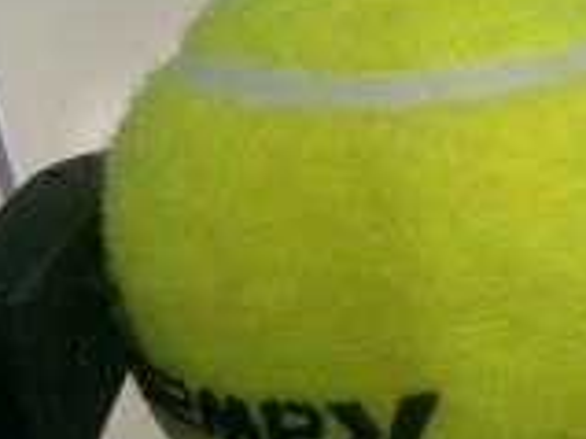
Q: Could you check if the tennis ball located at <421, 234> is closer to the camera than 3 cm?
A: No.
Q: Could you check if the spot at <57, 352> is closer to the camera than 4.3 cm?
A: No.
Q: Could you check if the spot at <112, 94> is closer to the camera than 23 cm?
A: No.
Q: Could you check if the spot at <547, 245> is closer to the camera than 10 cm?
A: Yes.
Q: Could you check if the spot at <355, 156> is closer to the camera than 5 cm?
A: No.
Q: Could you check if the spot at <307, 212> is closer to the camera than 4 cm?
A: No.
